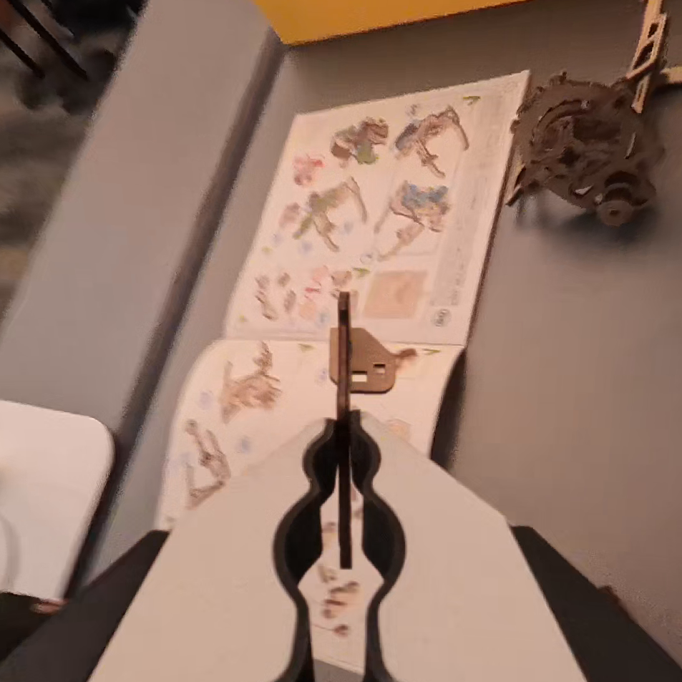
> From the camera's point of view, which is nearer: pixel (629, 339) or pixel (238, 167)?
Pixel (629, 339).
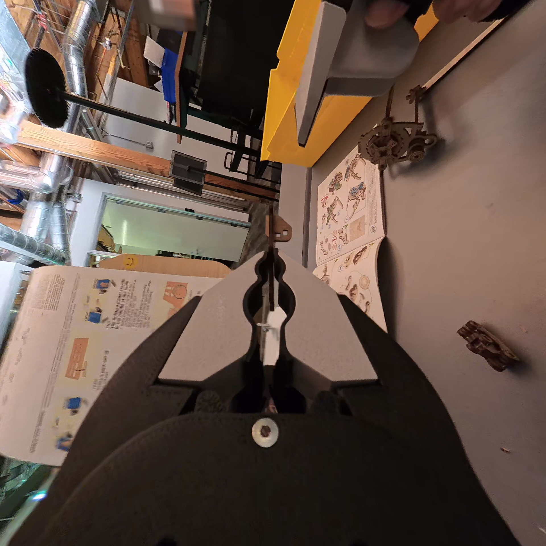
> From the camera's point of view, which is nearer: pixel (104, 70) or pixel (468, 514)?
Pixel (468, 514).
